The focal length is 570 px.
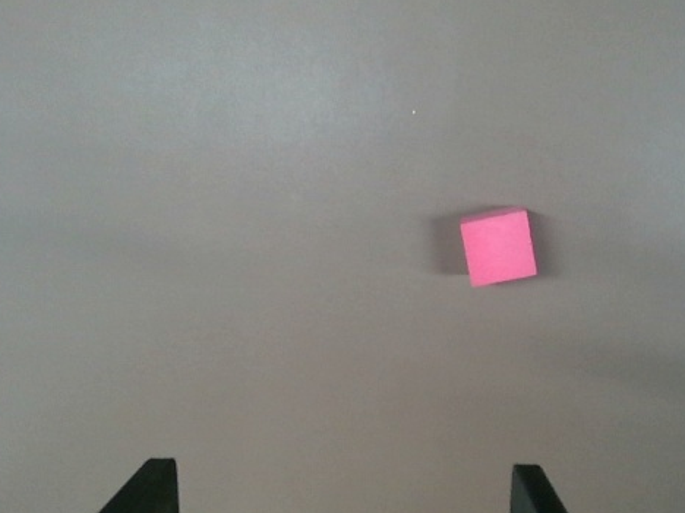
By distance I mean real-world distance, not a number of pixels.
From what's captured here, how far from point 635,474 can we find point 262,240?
464 millimetres

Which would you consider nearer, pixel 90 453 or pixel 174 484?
pixel 174 484

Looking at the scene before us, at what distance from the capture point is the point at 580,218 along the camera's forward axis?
537mm

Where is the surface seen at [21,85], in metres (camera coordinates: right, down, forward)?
(-0.346, -0.184, 0.641)

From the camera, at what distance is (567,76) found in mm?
520

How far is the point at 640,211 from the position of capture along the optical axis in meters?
0.524

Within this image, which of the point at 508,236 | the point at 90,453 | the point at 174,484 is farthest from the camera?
the point at 90,453

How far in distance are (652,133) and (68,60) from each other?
0.594 metres

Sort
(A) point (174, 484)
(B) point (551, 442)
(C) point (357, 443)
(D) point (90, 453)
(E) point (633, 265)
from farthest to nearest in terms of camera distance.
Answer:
(D) point (90, 453), (C) point (357, 443), (B) point (551, 442), (E) point (633, 265), (A) point (174, 484)

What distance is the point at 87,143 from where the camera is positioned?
2.083ft

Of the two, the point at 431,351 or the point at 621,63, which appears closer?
the point at 621,63

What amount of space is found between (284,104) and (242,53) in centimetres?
6.6

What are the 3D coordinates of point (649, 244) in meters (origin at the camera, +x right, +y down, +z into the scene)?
(0.295, -0.011, 0.527)

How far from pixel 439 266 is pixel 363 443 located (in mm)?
218

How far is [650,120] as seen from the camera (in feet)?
1.674

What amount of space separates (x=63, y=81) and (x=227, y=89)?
0.604 ft

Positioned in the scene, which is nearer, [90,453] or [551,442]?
[551,442]

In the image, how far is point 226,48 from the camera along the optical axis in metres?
0.586

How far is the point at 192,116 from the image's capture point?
1.984ft

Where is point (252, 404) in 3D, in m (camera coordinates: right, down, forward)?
(-0.101, 0.168, 0.644)

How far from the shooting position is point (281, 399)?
2.083ft

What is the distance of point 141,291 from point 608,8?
1.821 ft

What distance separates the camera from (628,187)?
1.716ft
